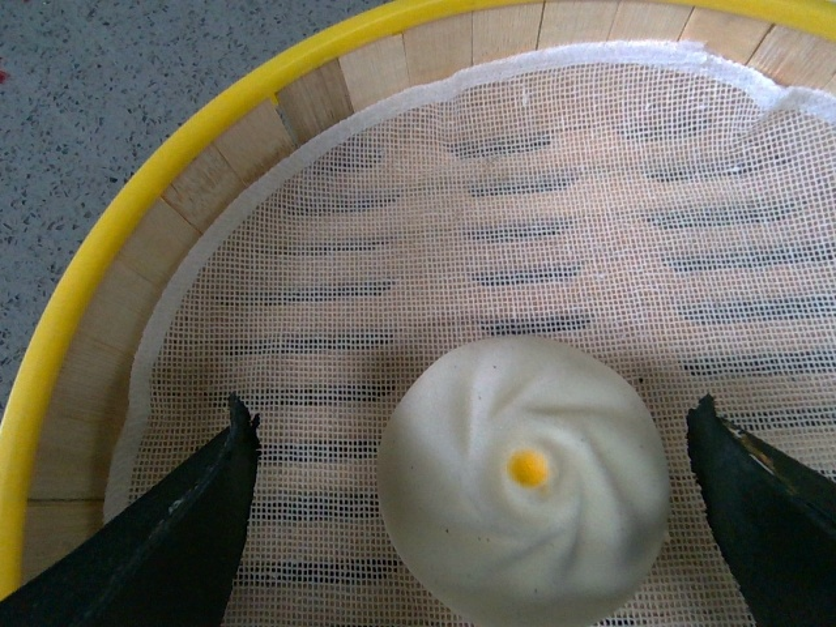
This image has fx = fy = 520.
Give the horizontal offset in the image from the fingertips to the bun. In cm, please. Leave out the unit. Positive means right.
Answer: +0.7
